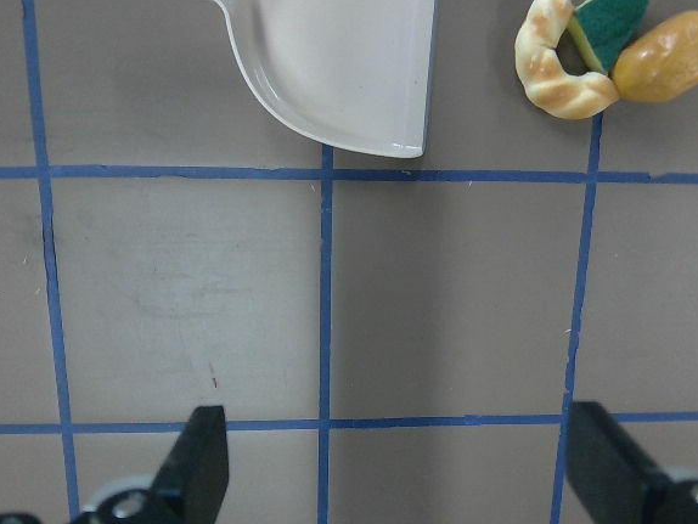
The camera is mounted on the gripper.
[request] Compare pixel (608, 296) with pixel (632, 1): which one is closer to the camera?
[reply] pixel (632, 1)
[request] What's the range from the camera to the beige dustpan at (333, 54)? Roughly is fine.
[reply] 474 millimetres
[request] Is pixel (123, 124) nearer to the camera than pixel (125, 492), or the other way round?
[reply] pixel (125, 492)
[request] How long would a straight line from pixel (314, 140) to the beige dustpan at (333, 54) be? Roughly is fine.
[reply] 72 millimetres
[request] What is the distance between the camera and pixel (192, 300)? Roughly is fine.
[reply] 512 millimetres
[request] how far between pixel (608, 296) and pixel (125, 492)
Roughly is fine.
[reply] 522 millimetres
